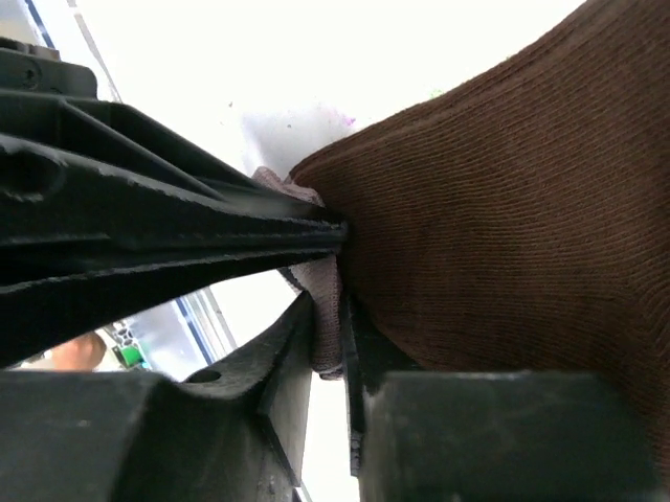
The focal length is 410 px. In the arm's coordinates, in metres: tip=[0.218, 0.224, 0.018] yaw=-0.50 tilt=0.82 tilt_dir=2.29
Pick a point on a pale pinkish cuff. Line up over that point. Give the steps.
Pale pinkish cuff: at (327, 315)
Going straight down, the gripper lands at: (337, 294)
Error right in the picture ≈ 0.012 m, ignoring height (the point only appears left of the landing spot because of the viewpoint)
Error up in the picture ≈ 0.008 m, ignoring height (the point only appears below the landing spot because of the viewpoint)
Picture right, in the arm's axes = (cos(yaw), sin(yaw)) = (cos(-0.50), sin(-0.50)) = (0.878, -0.479)
Picture up, in the arm's axes = (-sin(yaw), cos(yaw)) = (0.479, 0.878)
Move = error right × picture right + error up × picture up = 0.012 × (0.878, -0.479) + 0.008 × (0.479, 0.878) = (0.014, 0.001) m
Goal = tip + move = (0.218, 0.224) + (0.014, 0.001) = (0.232, 0.225) m
Distance to move = √(0.014² + 0.001²) = 0.014 m
Lined up already (within 0.02 m)? 0.014 < 0.02, so yes
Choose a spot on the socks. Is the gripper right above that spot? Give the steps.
Socks: at (492, 231)
Going straight down, the gripper lands at: (337, 294)
Error right in the picture ≈ 0.052 m
Error up in the picture ≈ 0.051 m
Picture right, in the arm's axes = (cos(yaw), sin(yaw)) = (cos(-0.50), sin(-0.50)) = (0.878, -0.479)
Picture up, in the arm's axes = (-sin(yaw), cos(yaw)) = (0.479, 0.878)
Move = error right × picture right + error up × picture up = 0.052 × (0.878, -0.479) + 0.051 × (0.479, 0.878) = (0.070, 0.020) m
Goal = tip + move = (0.218, 0.224) + (0.070, 0.020) = (0.288, 0.244) m
Distance to move = √(0.070² + 0.020²) = 0.073 m
Lined up (within 0.02 m)? 0.073 ≥ 0.02, so no
